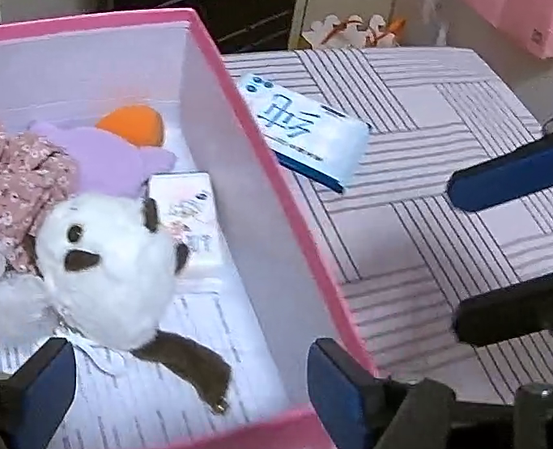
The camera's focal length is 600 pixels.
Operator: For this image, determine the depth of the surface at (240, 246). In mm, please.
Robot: Approx. 366 millimeters.
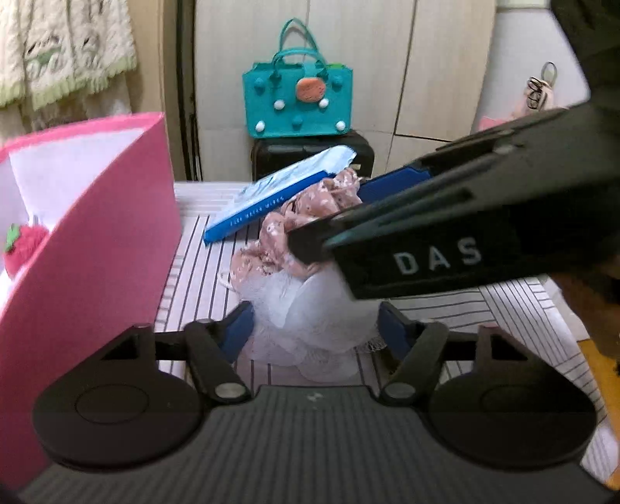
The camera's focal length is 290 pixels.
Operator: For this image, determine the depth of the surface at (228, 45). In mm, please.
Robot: Approx. 719 millimeters.
